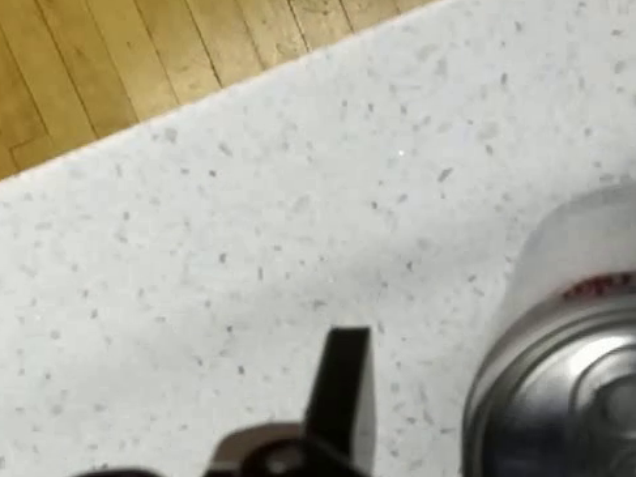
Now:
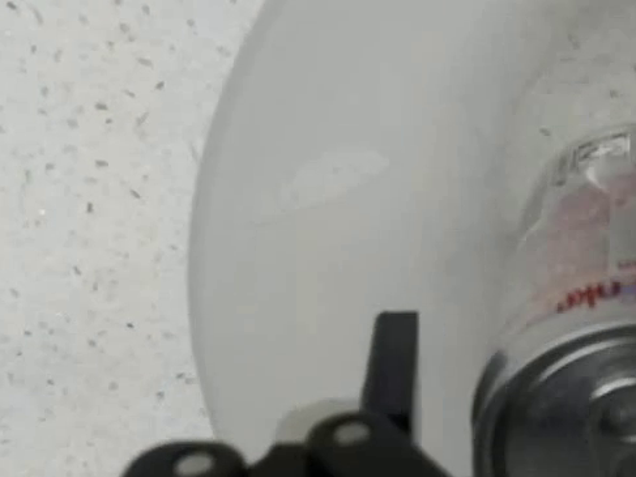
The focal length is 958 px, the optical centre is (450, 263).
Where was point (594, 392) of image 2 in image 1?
moved
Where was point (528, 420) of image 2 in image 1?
moved
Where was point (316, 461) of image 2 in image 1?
on the gripper
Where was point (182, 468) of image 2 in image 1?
on the gripper
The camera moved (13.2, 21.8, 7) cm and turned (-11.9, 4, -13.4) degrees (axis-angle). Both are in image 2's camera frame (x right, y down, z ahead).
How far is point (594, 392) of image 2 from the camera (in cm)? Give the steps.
Same point in image 1: it moved, so can't triangulate
Estimated depth ≈ 13.9 cm
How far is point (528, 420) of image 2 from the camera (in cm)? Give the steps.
Same point in image 1: it moved, so can't triangulate
Estimated depth ≈ 14.1 cm
